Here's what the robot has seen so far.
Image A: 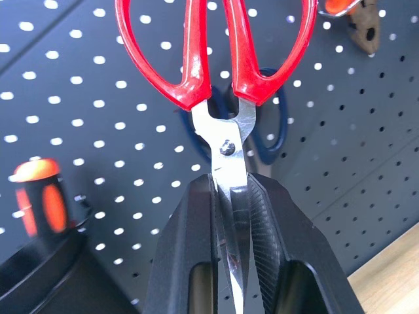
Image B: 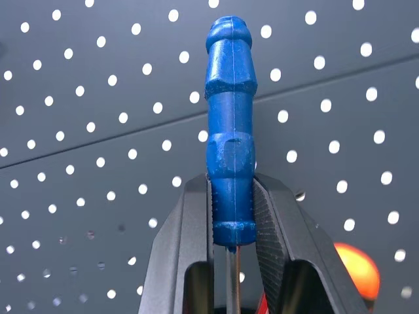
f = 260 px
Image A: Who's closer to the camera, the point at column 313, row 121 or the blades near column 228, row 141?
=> That would be the blades near column 228, row 141.
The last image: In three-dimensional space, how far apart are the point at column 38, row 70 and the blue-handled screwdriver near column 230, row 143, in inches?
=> ~6.0 inches
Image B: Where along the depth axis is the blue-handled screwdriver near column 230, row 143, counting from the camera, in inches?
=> It's roughly 3.5 inches from the lens.
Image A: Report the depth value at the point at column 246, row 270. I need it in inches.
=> Around 3.8 inches.
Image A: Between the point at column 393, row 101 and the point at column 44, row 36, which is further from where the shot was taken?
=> My answer is the point at column 393, row 101.
